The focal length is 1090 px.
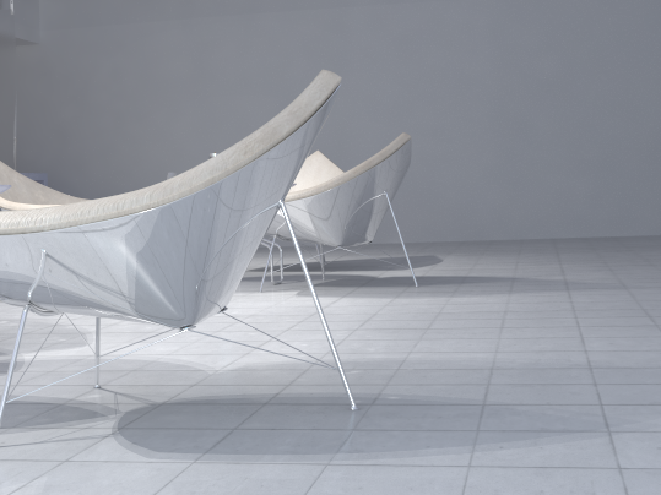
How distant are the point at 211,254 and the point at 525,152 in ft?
24.6

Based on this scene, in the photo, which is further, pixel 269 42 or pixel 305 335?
pixel 269 42

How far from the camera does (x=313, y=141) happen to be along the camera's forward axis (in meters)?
2.43

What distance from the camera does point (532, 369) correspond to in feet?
9.46

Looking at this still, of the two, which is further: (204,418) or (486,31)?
(486,31)

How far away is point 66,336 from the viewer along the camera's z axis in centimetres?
394

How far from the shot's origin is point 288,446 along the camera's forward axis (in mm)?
2119

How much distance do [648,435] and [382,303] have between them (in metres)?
2.59

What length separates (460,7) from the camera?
31.0ft

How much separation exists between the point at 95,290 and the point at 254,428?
44cm

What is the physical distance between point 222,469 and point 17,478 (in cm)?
36

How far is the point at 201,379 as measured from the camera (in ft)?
9.57

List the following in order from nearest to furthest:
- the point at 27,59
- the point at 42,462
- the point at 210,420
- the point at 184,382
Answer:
the point at 42,462, the point at 210,420, the point at 184,382, the point at 27,59

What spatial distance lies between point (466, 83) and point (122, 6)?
3305 mm

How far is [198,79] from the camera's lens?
994cm

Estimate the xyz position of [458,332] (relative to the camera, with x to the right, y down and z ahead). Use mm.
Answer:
(421, 279, 3645)

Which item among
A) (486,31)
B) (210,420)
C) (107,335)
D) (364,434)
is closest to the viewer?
(364,434)

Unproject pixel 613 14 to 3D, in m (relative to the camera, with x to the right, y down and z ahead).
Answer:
(2.42, -1.99, 9.22)

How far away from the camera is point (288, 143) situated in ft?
7.40

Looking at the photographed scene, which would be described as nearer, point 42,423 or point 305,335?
point 42,423

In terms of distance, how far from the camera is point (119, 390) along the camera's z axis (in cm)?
280

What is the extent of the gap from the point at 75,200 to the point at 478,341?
3558mm

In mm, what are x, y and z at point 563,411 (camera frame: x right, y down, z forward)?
(492, 344, 2353)
